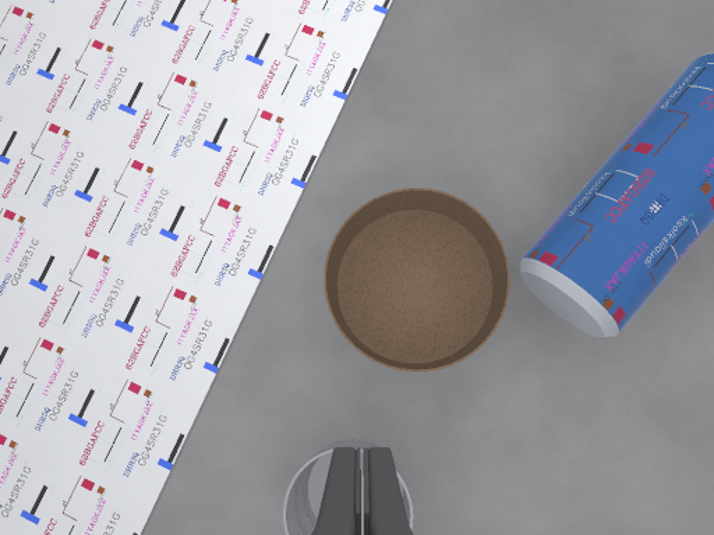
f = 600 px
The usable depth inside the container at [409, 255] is 0.032 meters.
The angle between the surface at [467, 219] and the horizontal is 86°.
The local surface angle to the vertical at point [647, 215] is 88°.
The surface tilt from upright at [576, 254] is 63°.
